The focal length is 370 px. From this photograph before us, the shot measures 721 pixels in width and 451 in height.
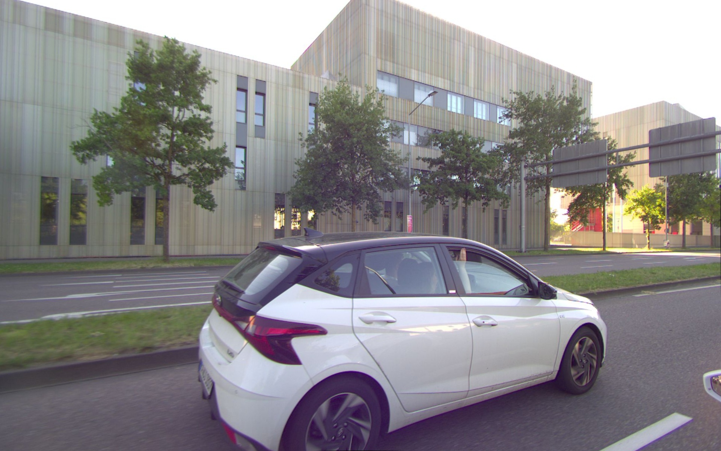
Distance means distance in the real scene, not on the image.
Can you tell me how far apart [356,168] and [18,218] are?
1853 centimetres

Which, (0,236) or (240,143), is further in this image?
(240,143)

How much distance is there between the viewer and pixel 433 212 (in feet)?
116

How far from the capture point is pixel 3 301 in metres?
7.32

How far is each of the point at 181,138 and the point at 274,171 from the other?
793 centimetres

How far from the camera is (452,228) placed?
121ft

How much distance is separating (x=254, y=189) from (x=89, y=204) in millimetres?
9643

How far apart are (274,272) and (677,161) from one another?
28.3 m

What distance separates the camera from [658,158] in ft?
77.4

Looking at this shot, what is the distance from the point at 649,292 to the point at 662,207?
51886mm

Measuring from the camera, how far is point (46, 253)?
20.5 metres

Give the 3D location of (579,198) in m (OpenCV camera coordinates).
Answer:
(22.56, -2.97, 38.59)

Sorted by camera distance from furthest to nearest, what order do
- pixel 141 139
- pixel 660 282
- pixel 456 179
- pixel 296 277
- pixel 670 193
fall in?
1. pixel 670 193
2. pixel 456 179
3. pixel 141 139
4. pixel 660 282
5. pixel 296 277

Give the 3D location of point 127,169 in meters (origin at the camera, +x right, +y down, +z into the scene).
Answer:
(-10.52, -2.51, 16.48)

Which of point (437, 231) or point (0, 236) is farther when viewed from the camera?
point (437, 231)

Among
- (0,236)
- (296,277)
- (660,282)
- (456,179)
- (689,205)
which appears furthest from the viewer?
(689,205)

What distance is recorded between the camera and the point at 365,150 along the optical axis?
64.4 feet

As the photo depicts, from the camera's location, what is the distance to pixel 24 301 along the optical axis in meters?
7.36

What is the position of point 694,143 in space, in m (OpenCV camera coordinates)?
(19.82, -4.89, 22.14)

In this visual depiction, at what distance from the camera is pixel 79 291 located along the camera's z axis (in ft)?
28.7

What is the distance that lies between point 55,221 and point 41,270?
8.45 metres

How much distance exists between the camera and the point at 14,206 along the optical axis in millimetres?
19862

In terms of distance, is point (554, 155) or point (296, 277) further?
point (554, 155)
